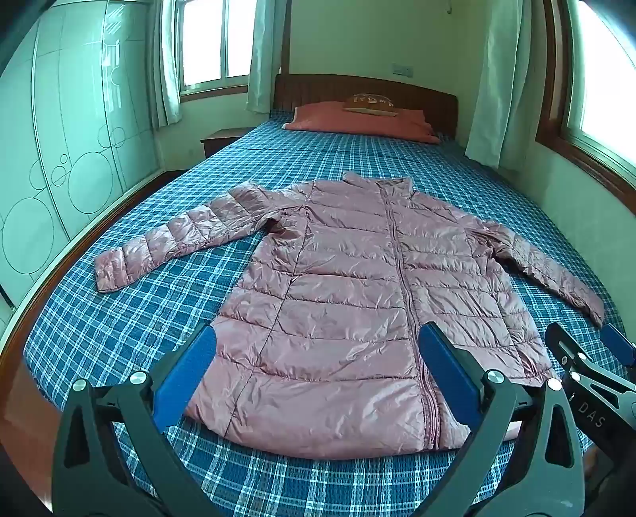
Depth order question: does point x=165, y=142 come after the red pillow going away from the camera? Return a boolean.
true
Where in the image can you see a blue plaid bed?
x=119, y=318
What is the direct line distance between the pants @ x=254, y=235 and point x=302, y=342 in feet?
not visible
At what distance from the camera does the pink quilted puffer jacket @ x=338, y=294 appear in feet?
1.1
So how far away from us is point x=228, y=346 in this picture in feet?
0.9
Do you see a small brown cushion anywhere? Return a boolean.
true
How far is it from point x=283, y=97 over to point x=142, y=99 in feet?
4.8
